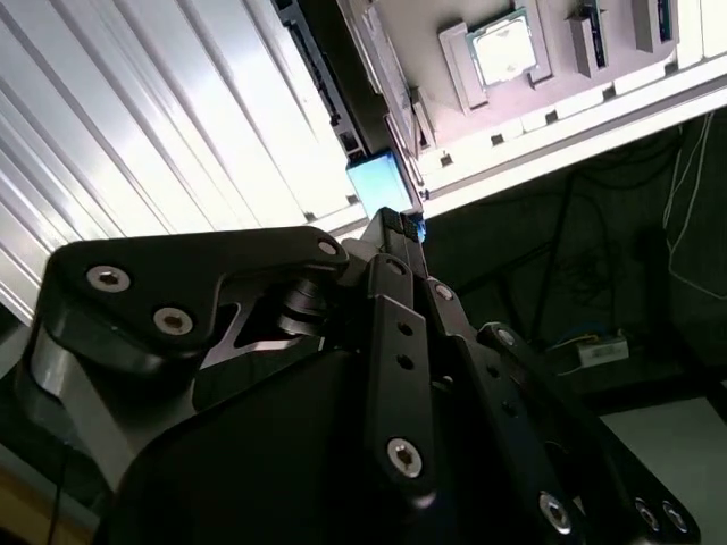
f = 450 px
need width of the processor chip @ 501,48 -> about 3.6 cm
Distance of the processor chip @ 501,48 from the lens? -> about 28.0 cm
